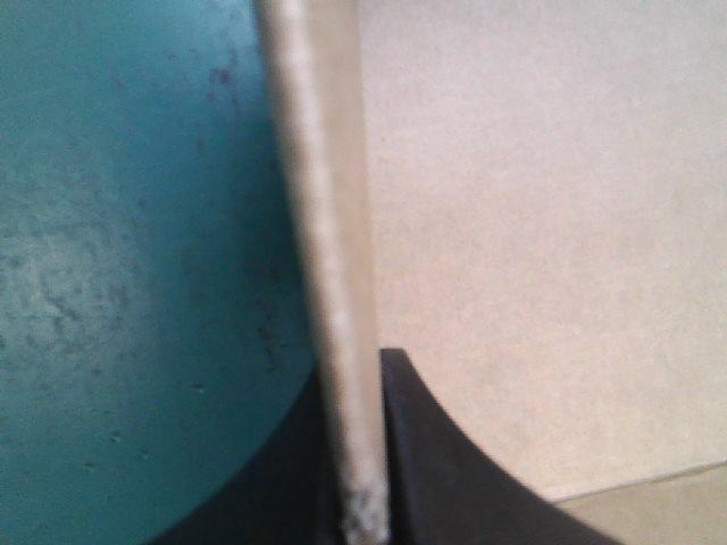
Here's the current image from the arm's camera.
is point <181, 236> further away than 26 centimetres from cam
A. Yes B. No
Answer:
B. No
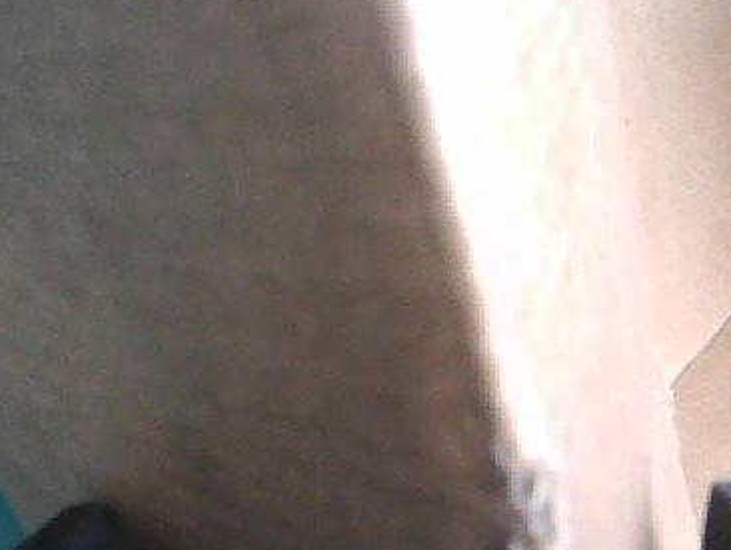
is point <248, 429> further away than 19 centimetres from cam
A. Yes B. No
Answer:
B. No
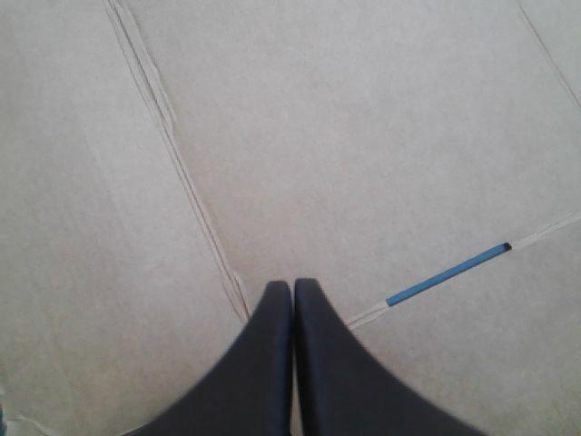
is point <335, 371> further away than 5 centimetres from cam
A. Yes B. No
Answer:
A. Yes
